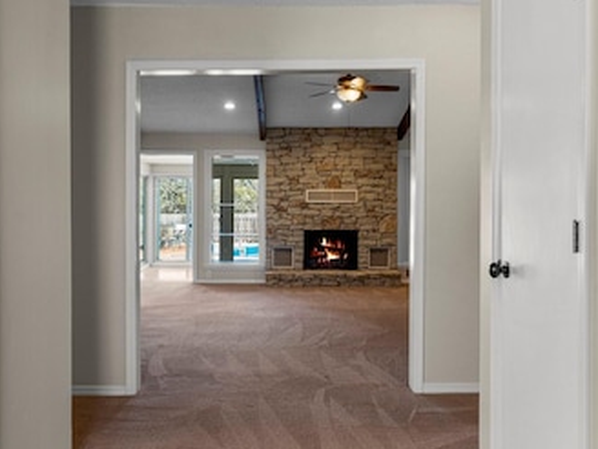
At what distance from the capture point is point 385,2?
359 cm

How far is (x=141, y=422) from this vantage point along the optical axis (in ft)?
10.2

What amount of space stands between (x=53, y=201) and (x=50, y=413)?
844 millimetres

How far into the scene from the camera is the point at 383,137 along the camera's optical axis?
9.31 metres

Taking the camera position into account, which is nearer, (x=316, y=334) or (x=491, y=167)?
(x=491, y=167)

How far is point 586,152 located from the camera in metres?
1.61

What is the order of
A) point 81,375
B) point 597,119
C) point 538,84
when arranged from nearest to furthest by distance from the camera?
point 597,119, point 538,84, point 81,375

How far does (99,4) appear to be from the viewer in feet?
11.7

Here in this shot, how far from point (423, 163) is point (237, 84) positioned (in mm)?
4410

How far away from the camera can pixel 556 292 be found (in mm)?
1821

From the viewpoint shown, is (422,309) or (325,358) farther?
(325,358)

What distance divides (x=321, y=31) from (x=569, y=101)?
224cm

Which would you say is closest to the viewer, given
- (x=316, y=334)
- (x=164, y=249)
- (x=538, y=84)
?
(x=538, y=84)

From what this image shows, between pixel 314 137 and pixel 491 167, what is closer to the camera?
pixel 491 167

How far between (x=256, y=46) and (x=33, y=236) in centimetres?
214

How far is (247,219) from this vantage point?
9500mm

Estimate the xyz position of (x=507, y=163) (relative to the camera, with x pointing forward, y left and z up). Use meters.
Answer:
(2.22, -0.82, 0.24)

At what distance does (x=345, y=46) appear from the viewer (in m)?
3.67

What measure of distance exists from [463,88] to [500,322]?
1.92 metres

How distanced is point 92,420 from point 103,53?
2.26 m

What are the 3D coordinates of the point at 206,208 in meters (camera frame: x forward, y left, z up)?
(9.27, 1.54, 0.26)

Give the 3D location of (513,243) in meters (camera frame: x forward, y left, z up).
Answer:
(2.18, -0.82, -0.07)

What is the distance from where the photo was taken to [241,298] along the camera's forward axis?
7705mm
